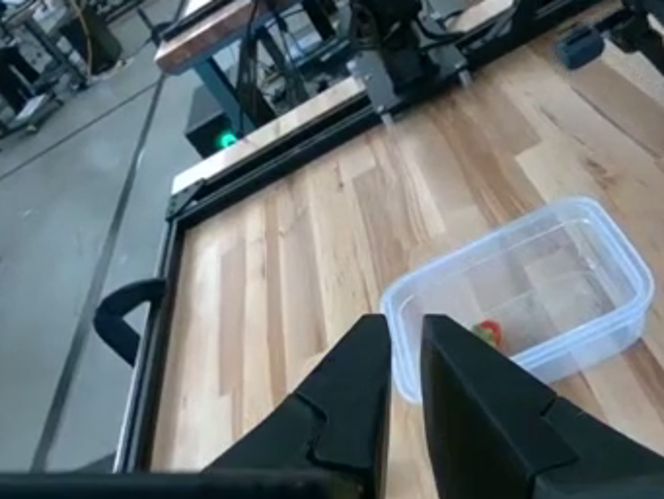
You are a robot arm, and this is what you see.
(1) Estimate depth: the surface at 4,153. I need it in meters.
Solution: About 5.48 m.
(2) Quick one: depth of the surface at 452,61, in meters?
Solution: About 0.75 m.
(3) depth check: the surface at 324,199 beyond the surface at 411,252?
Solution: Yes.
(4) I need to know which of the surface at 51,250 and the surface at 86,338 is farther from the camera.
Solution: The surface at 51,250.
